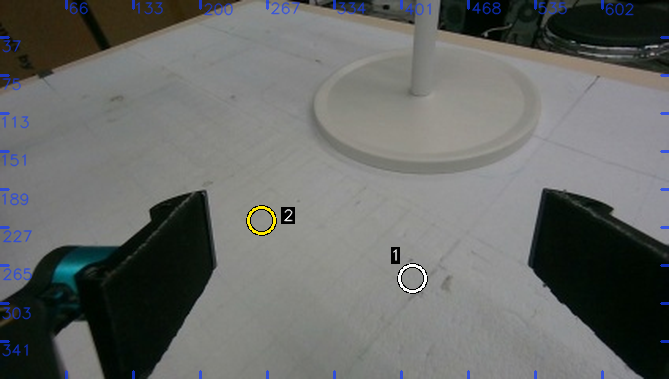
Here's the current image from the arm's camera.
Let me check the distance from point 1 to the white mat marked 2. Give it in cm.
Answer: around 11.2 cm
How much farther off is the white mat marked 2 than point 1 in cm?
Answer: around 4.9 cm
